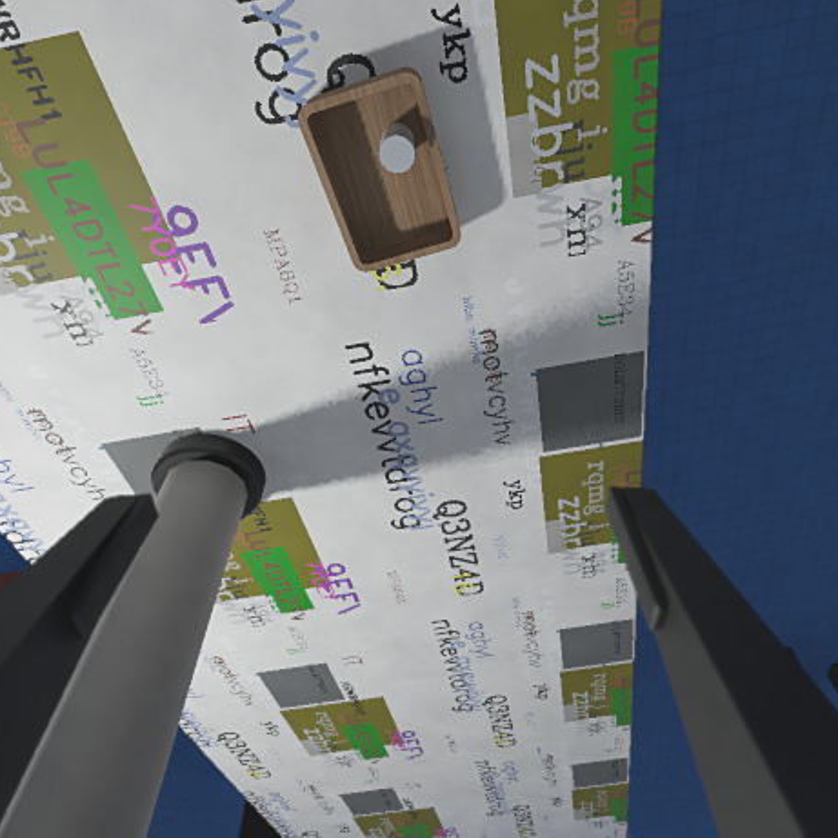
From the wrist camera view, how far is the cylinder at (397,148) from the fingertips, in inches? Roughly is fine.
10 inches
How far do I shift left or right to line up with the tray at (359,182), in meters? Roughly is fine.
0.04 meters left
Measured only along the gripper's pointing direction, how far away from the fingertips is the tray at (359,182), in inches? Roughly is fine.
12 inches
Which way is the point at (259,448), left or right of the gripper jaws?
Left
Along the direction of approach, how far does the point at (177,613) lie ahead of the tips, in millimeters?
152 millimeters
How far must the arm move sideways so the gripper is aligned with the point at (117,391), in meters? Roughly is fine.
0.24 meters left
